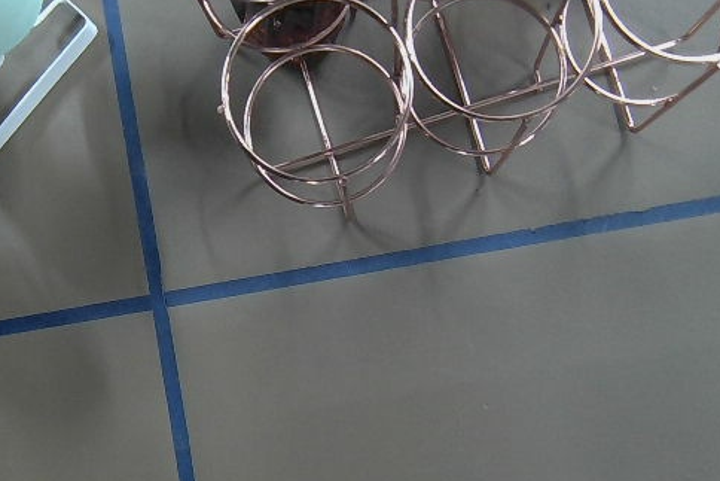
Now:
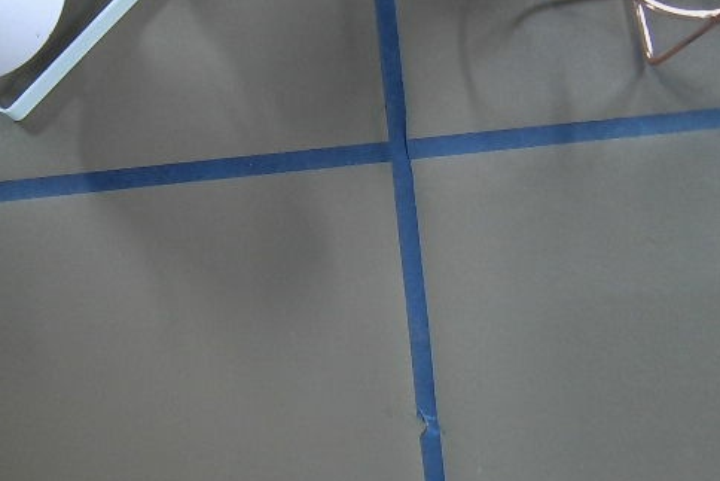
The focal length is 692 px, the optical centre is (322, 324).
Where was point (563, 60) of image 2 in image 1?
[281, 221]
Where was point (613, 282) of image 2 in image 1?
[333, 394]
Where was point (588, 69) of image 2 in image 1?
[302, 226]
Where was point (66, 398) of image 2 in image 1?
out of view
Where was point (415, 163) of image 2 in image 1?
[171, 310]
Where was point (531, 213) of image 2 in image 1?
[264, 343]
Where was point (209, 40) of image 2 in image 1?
[10, 227]
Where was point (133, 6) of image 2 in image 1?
out of view
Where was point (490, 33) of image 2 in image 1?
[223, 204]
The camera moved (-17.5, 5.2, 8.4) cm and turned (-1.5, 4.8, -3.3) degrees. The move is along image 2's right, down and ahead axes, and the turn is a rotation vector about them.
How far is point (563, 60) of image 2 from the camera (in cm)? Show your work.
Same point in image 1: (281, 221)
Lens distortion: small
Without the rotation = (281, 221) rotated by (1.5, -4.8, 3.3) degrees = (229, 198)
Disparity in x = 229 - 563 = -334 px
Pixels from centre = 229 - 322 = -93 px
Depth = (focal length * move right - pixels from centre * move ahead) / disparity = (692 * (-17.5) - (-93) * 8.4) / (-334) = (-12110 - (-781.2)) / (-334) = -11328.8 / (-334) = 33.9 cm
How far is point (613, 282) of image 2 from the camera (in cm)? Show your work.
Same point in image 1: (333, 394)
Lens distortion: small
Without the rotation = (333, 394) rotated by (1.5, -4.8, 3.3) degrees = (271, 375)
Disparity in x = 271 - 613 = -342 px
Pixels from centre = 271 - 322 = -51 px
Depth = (focal length * move right - pixels from centre * move ahead) / disparity = (692 * (-17.5) - (-51) * 8.4) / (-342) = (-12110 - (-428.4)) / (-342) = -11681.6 / (-342) = 34.2 cm
